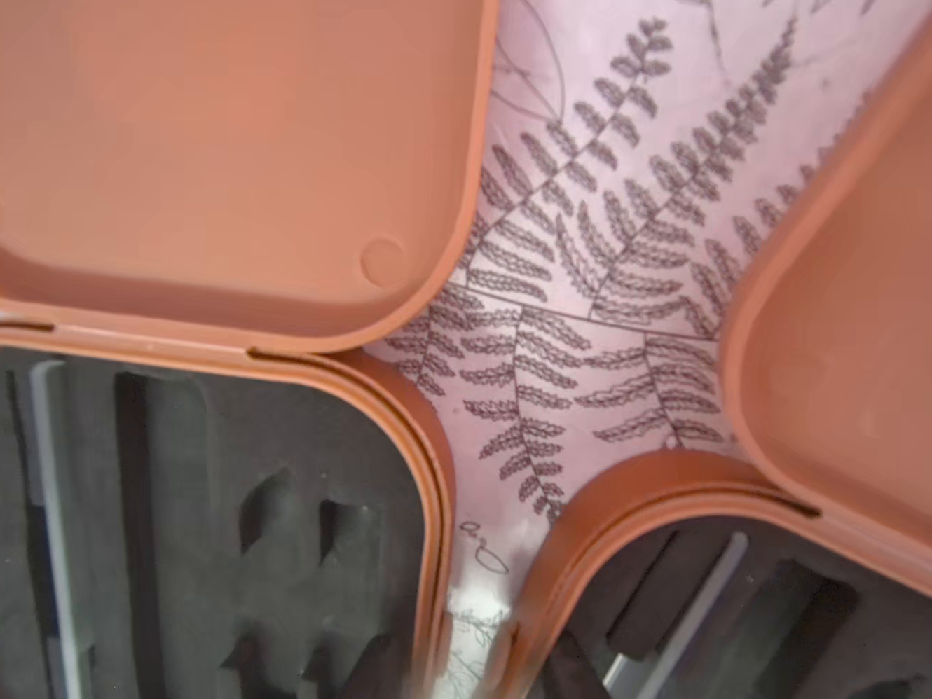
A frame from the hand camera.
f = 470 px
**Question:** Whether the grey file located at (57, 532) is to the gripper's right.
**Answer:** no

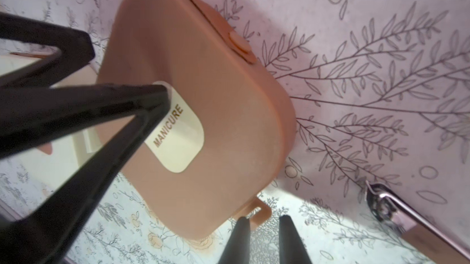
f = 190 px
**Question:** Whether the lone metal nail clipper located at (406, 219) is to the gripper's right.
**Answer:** yes

